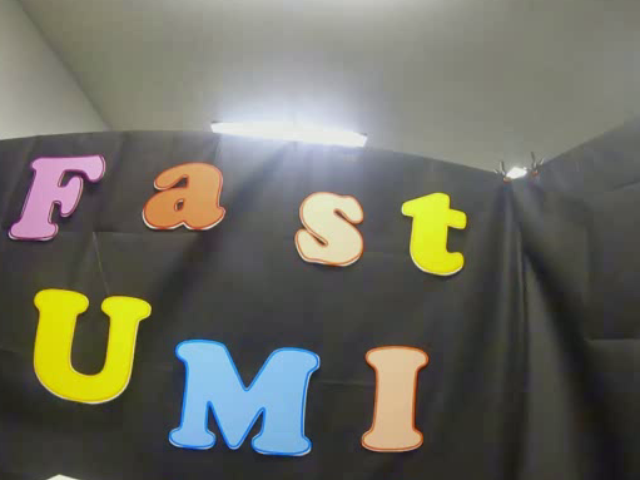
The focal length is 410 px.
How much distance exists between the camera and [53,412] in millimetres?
730

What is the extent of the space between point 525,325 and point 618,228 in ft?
1.30

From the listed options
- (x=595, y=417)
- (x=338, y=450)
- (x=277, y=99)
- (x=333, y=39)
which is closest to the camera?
(x=595, y=417)

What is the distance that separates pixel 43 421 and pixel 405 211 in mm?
1174

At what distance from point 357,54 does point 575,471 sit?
8.433 feet

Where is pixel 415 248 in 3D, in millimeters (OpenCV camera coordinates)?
(259, 20, 1076)

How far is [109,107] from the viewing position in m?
2.76

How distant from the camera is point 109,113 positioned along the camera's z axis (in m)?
2.82

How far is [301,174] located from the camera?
1174 mm

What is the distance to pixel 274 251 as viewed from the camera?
1.02 meters

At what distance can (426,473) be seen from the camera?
76.8cm

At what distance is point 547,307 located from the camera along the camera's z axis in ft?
2.99

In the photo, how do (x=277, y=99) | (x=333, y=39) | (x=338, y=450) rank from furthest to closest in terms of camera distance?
(x=277, y=99)
(x=333, y=39)
(x=338, y=450)

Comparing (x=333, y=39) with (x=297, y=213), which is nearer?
(x=297, y=213)

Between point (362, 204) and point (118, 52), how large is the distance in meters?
2.29

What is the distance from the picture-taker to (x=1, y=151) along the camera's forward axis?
1.05 metres

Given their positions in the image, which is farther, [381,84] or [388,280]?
[381,84]

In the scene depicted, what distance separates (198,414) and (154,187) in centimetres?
72.0

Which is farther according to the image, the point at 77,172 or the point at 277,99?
the point at 277,99

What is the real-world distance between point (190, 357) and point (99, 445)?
340 millimetres

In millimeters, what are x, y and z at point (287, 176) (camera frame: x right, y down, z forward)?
(-91, -215, 1164)

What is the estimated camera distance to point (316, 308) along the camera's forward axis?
0.95m

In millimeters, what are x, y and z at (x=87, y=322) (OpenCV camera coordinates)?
(-580, 207, 857)
